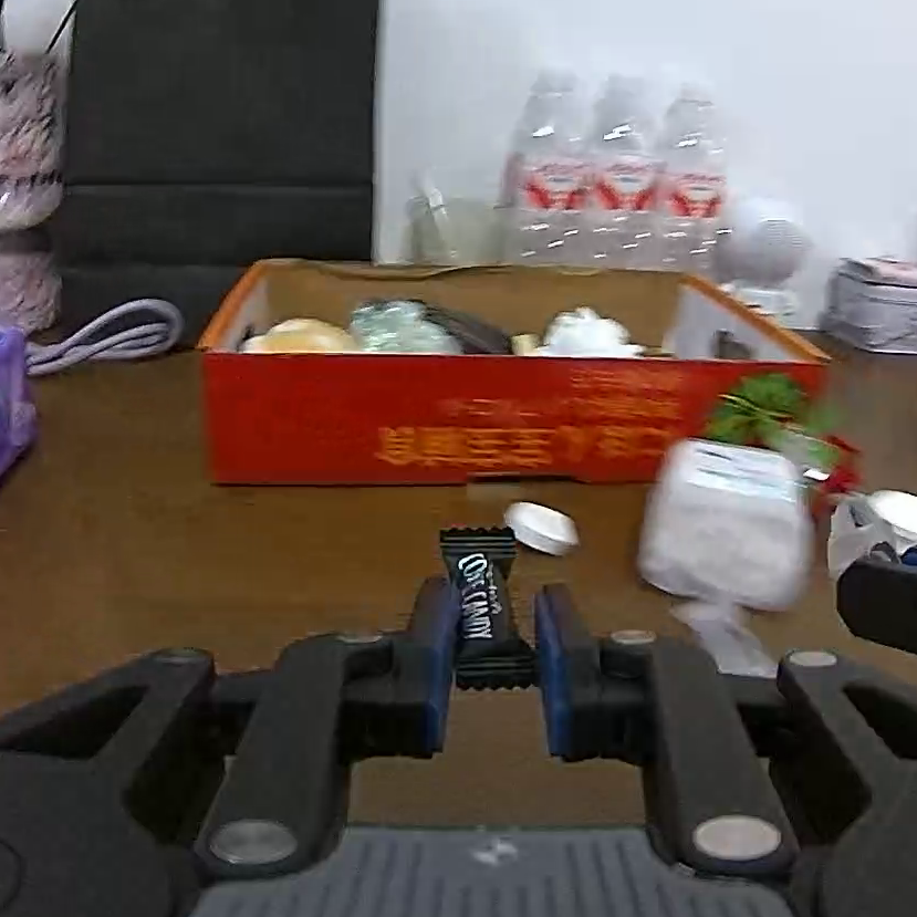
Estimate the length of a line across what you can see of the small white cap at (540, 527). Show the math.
Actual size ≈ 3.4 cm
Opposite edges: (504, 516), (578, 540)
Apparent size = √((578 - 504)² + (540 - 516)²) = 78 px
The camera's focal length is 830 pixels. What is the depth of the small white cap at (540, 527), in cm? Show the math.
Depth = focal length × actual size / apparent size = 830 × 3.4 / 78 = 36.2 cm
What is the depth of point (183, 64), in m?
0.55
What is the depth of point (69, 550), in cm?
32.9
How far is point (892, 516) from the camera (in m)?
0.37
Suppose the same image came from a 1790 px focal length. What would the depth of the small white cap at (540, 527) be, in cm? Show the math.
Depth = focal length × actual size / apparent size = 1790 × 3.4 / 78 = 78.0 cm
